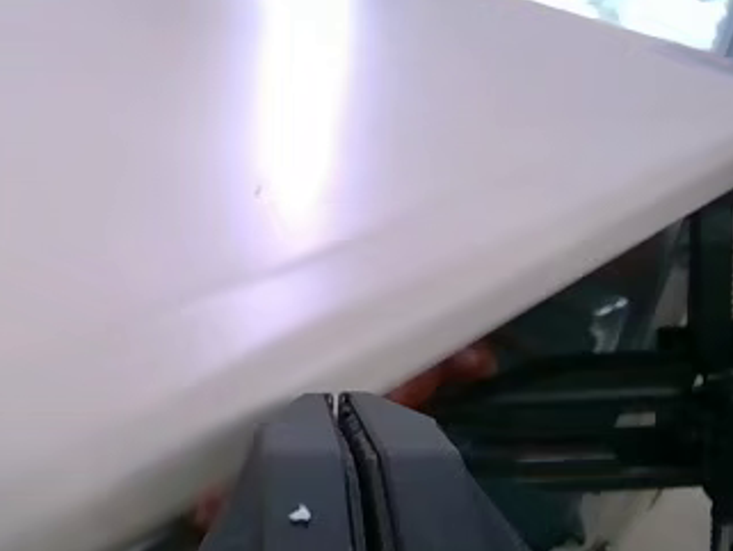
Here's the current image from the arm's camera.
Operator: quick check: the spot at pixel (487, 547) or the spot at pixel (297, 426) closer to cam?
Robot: The spot at pixel (487, 547)
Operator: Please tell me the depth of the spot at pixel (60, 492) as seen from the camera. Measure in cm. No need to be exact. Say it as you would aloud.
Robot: Eight centimetres
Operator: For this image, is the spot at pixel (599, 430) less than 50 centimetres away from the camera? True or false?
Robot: True
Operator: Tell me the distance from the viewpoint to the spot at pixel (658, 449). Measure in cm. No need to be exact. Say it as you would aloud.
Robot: Twenty-three centimetres
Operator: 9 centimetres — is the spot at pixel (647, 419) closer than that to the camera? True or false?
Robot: False
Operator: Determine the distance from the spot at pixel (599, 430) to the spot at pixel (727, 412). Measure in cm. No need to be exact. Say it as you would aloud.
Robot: Three centimetres
